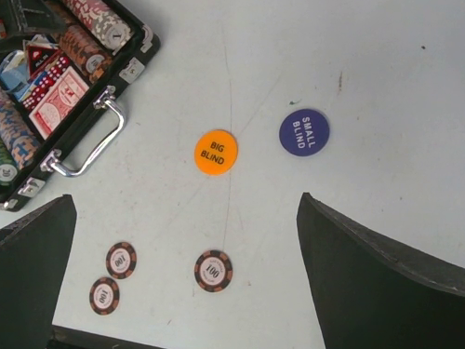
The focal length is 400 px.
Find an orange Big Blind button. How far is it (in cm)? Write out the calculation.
Pixel: (216, 147)
Opposite edges: (216, 130), (216, 174)
Size in the image = 174 - 130 = 44 px
Physical size ~ 4.8 cm
Distance from the camera = focal length * physical size / size in the image = 400 * 4.8 / 44 = 43.6 cm
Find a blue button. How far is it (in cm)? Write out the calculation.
Pixel: (304, 133)
Opposite edges: (279, 132), (329, 132)
Size in the image = 329 - 279 = 50 px
Physical size ~ 4.8 cm
Distance from the camera = focal length * physical size / size in the image = 400 * 4.8 / 50 = 38.4 cm
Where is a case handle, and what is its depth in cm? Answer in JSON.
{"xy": [52, 166], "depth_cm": 49.7}
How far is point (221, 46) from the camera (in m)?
0.460
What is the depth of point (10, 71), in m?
0.574
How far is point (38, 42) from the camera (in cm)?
56.5
